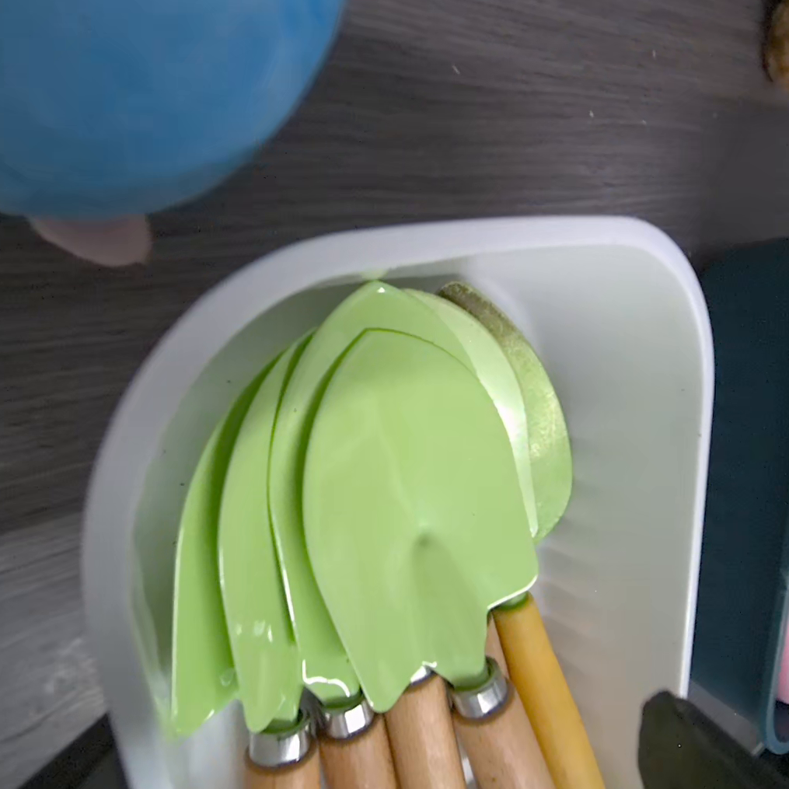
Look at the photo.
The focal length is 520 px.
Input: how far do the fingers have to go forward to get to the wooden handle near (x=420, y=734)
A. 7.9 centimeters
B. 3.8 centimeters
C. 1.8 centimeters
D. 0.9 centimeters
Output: B
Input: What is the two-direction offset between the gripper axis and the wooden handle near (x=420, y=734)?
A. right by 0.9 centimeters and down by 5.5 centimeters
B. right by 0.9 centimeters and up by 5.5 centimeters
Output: A
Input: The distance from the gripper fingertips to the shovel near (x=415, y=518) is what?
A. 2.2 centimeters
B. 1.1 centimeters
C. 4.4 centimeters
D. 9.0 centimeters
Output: C
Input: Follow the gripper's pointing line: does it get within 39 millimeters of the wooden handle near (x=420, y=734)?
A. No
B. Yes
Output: A
